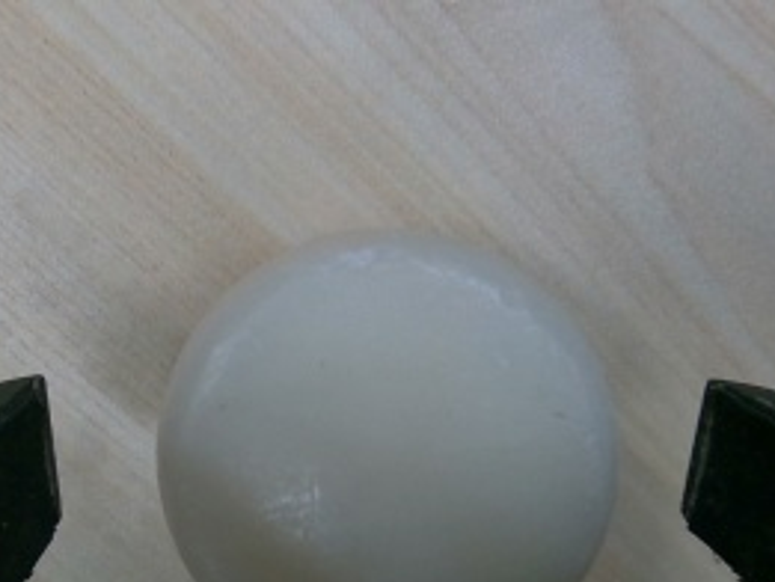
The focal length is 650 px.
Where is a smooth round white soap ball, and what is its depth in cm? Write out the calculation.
Pixel: (387, 423)
Endpoints: (158, 457), (613, 457)
Size in pixels = 613 − 158 = 455 px
Physical size ≈ 6.7 cm
Distance from the camera = focal length × physical size ÷ size in pixels = 650 × 6.7 ÷ 455 = 9.6 cm
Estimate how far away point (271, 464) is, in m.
0.09
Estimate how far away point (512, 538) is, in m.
0.09
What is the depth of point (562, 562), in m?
0.09
